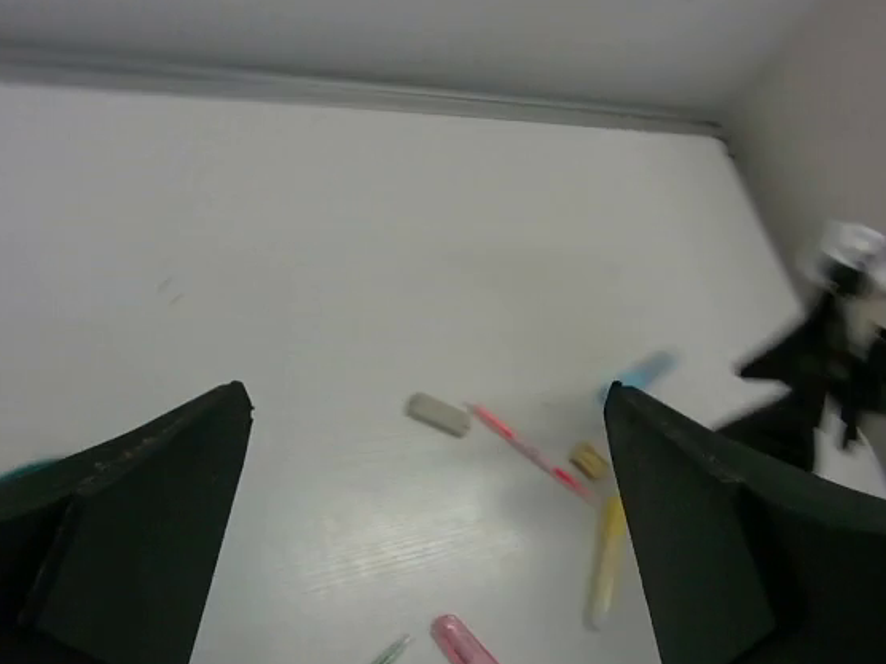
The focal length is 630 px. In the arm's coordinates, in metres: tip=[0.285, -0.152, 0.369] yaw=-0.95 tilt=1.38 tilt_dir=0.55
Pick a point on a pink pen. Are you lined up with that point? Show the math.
Pink pen: pixel (467, 653)
Going straight down, the gripper lands at: (273, 571)
Error right in the image ≈ 0.149 m
Error up in the image ≈ -0.055 m
Image right, in the arm's axes = (cos(yaw), sin(yaw)) = (cos(-0.95), sin(-0.95)) = (0.582, -0.813)
Image up, in the arm's axes = (-sin(yaw), cos(yaw)) = (0.813, 0.582)
Move = error right · image right + error up · image up = 0.149 · (0.582, -0.813) + (-0.055) · (0.813, 0.582) = (0.042, -0.153) m
Goal = tip + move = (0.285, -0.152) + (0.042, -0.153) = (0.327, -0.305) m
Length of the move = √(0.042² + (-0.153)²) = 0.159 m
Lined up (within 0.02 m)? 0.159 ≥ 0.02, so no
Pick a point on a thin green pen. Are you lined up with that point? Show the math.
Thin green pen: pixel (395, 648)
Going straight down, the gripper lands at: (273, 571)
Error right in the image ≈ 0.095 m
Error up in the image ≈ -0.052 m
Image right, in the arm's axes = (cos(yaw), sin(yaw)) = (cos(-0.95), sin(-0.95)) = (0.582, -0.813)
Image up, in the arm's axes = (-sin(yaw), cos(yaw)) = (0.813, 0.582)
Move = error right · image right + error up · image up = 0.095 · (0.582, -0.813) + (-0.052) · (0.813, 0.582) = (0.013, -0.107) m
Goal = tip + move = (0.285, -0.152) + (0.013, -0.107) = (0.298, -0.259) m
Length of the move = √(0.013² + (-0.107)²) = 0.108 m
Lined up (within 0.02 m)? 0.108 ≥ 0.02, so no
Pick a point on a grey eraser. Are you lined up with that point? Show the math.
Grey eraser: pixel (424, 406)
Going straight down, the gripper lands at: (273, 571)
Error right in the image ≈ 0.112 m
Error up in the image ≈ 0.138 m
Image right, in the arm's axes = (cos(yaw), sin(yaw)) = (cos(-0.95), sin(-0.95)) = (0.582, -0.813)
Image up, in the arm's axes = (-sin(yaw), cos(yaw)) = (0.813, 0.582)
Move = error right · image right + error up · image up = 0.112 · (0.582, -0.813) + 0.138 · (0.813, 0.582) = (0.177, -0.011) m
Goal = tip + move = (0.285, -0.152) + (0.177, -0.011) = (0.462, -0.163) m
Length of the move = √(0.177² + (-0.011)²) = 0.177 m
Lined up (within 0.02 m)? 0.177 ≥ 0.02, so no
